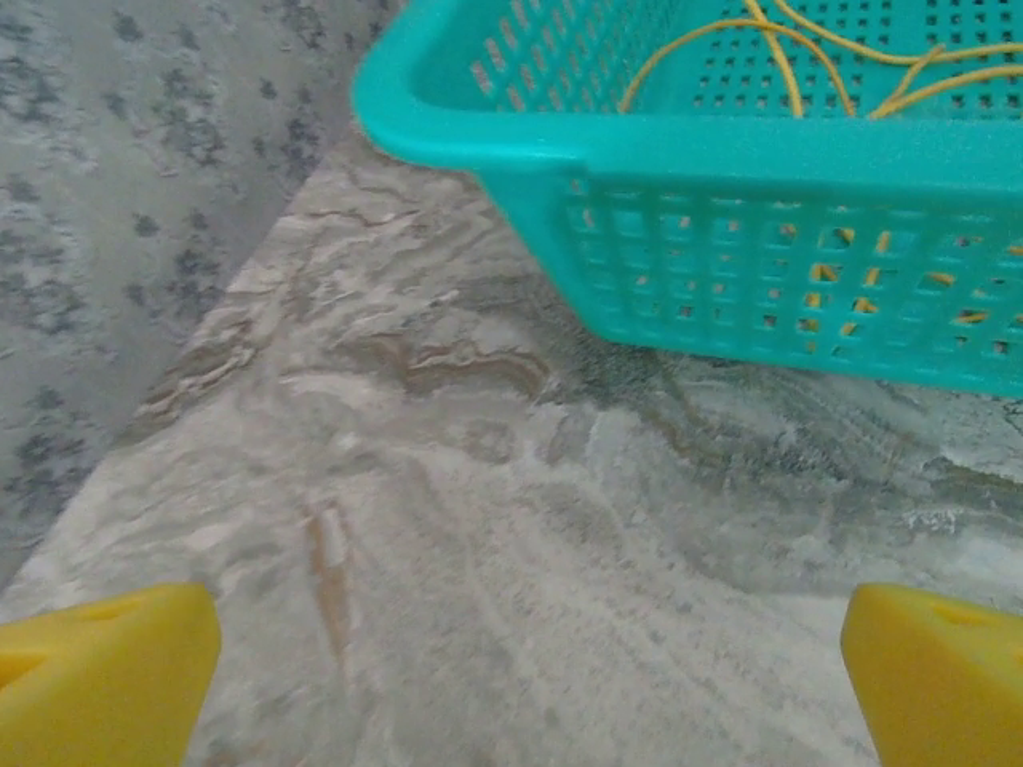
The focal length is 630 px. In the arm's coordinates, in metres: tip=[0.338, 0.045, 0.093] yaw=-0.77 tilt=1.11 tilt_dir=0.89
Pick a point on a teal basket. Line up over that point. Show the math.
Teal basket: at (700, 222)
Going straight down, the gripper lands at: (587, 715)
Offset right in the picture ≈ 0.038 m
Offset up in the picture ≈ 0.077 m
Picture right, in the arm's axes = (cos(yaw), sin(yaw)) = (cos(-0.77), sin(-0.77)) = (0.718, -0.696)
Picture up, in the arm's axes = (-sin(yaw), cos(yaw)) = (0.696, 0.718)
Move = offset right * picture right + offset up * picture up = 0.038 * (0.718, -0.696) + 0.077 * (0.696, 0.718) = (0.081, 0.029) m
Goal = tip + move = (0.338, 0.045) + (0.081, 0.029) = (0.419, 0.074) m
Length of the move = sqrt(0.081^2 + 0.029^2) = 0.086 m
Lined up before the move (within 0.02 m)? 0.086 >= 0.02, so no
